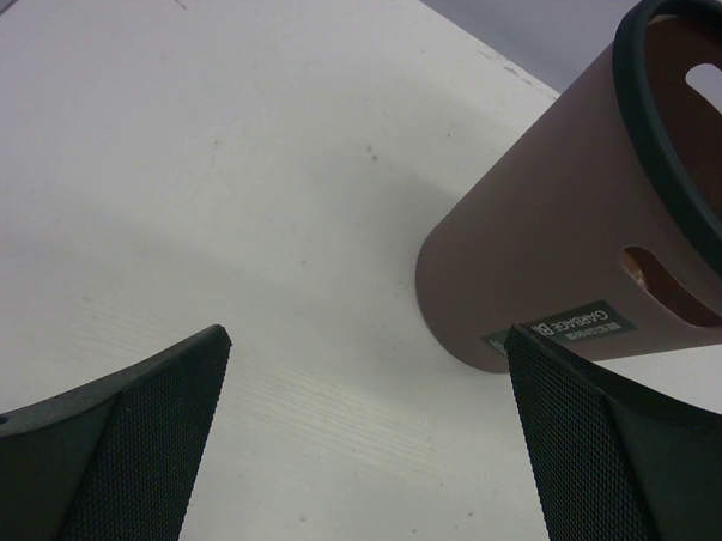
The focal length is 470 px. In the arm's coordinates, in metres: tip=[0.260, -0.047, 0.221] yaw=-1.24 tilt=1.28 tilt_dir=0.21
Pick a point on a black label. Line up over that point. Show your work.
Black label: at (593, 321)
Going straight down, the gripper lands at: (259, 430)
Error right in the image ≈ 0.155 m
Error up in the image ≈ 0.048 m
Image right, in the arm's axes = (cos(yaw), sin(yaw)) = (cos(-1.24), sin(-1.24)) = (0.325, -0.946)
Image up, in the arm's axes = (-sin(yaw), cos(yaw)) = (0.946, 0.325)
Move = error right × image right + error up × image up = 0.155 × (0.325, -0.946) + 0.048 × (0.946, 0.325) = (0.096, -0.131) m
Goal = tip + move = (0.260, -0.047) + (0.096, -0.131) = (0.356, -0.178) m
Distance to move = √(0.096² + (-0.131)²) = 0.162 m
Lined up to begin with (within 0.02 m)? 0.162 ≥ 0.02, so no
